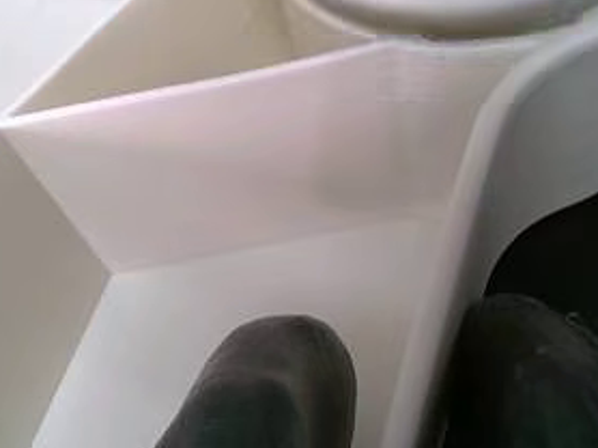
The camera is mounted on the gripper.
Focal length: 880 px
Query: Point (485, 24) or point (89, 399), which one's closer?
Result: Point (485, 24).
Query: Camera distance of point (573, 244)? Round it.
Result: Around 5 inches.
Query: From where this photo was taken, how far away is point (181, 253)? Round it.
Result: Around 6 inches.
